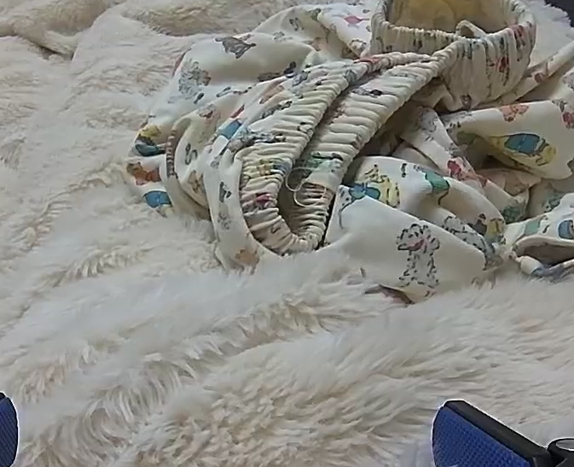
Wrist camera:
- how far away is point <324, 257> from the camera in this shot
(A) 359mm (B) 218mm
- B
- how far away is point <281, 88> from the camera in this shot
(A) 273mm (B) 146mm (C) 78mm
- A
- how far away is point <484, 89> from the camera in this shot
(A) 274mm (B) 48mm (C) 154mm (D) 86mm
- A
